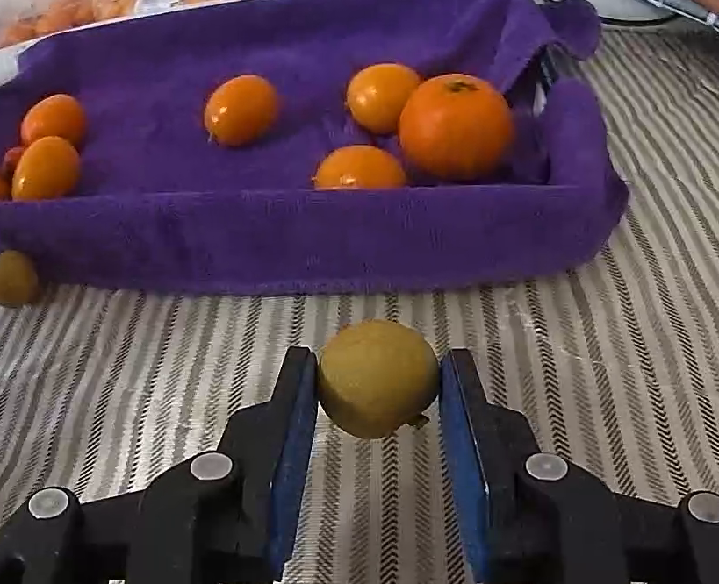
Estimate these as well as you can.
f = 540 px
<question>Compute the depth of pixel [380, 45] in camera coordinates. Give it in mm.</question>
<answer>290 mm</answer>
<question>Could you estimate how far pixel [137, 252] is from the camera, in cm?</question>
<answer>18.5 cm</answer>
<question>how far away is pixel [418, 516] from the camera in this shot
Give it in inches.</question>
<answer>5.2 in</answer>
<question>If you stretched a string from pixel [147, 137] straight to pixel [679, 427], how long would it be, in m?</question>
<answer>0.273 m</answer>
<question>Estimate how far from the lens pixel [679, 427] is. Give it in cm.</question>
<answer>13.6 cm</answer>
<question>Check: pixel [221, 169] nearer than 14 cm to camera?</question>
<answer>no</answer>
